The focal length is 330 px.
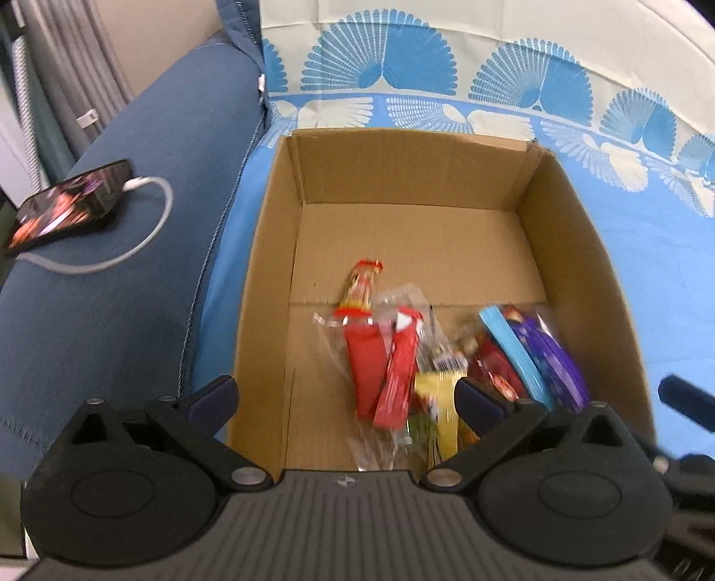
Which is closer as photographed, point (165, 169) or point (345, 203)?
point (165, 169)

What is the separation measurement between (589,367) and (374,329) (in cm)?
19.9

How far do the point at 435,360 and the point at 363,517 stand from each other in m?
0.22

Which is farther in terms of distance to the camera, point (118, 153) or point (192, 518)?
point (118, 153)

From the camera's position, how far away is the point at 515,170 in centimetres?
31.4

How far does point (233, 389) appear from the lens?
4.98 inches

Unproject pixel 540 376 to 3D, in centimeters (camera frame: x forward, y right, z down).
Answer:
(24.4, 16.4, 6.6)

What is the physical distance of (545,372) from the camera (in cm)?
23.9

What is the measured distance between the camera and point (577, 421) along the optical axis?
73 millimetres

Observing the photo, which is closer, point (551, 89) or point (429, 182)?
point (429, 182)

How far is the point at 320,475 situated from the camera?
2.37 inches

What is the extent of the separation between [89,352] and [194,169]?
21.2 cm

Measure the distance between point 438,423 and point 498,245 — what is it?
0.732 ft

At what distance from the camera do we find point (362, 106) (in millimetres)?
519

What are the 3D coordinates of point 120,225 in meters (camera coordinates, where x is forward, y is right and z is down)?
(0.224, -0.190, -0.061)

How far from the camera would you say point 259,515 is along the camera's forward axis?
48 mm

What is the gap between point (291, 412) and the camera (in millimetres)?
264

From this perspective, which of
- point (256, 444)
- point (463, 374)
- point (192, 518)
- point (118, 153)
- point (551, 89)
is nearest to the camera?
point (192, 518)

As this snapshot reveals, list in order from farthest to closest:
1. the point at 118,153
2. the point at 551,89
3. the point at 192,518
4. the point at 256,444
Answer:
the point at 551,89, the point at 118,153, the point at 256,444, the point at 192,518

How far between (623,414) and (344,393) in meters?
0.23

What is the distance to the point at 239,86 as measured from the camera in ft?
1.32

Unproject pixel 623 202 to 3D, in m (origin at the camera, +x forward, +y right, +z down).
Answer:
(0.408, 0.474, -0.166)

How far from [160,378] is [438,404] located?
227 millimetres
